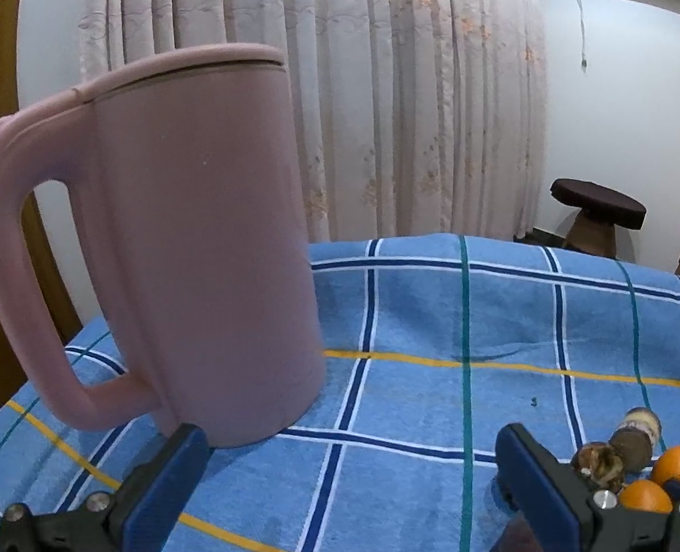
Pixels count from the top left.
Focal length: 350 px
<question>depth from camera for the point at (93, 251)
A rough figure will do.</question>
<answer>Approximately 13 cm.</answer>
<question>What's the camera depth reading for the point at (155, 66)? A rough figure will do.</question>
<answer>Its depth is about 10 cm.</answer>
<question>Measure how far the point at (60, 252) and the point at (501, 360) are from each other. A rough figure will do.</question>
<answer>About 89 cm, straight-line.</answer>
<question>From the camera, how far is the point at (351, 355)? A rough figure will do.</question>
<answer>Somewhere near 26 cm.</answer>
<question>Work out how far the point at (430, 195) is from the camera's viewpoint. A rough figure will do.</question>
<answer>Somewhere near 124 cm.</answer>
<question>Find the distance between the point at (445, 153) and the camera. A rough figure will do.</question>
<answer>The point at (445, 153) sits about 128 cm away.</answer>
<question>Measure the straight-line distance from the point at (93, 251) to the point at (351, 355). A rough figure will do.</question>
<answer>I get 19 cm.</answer>
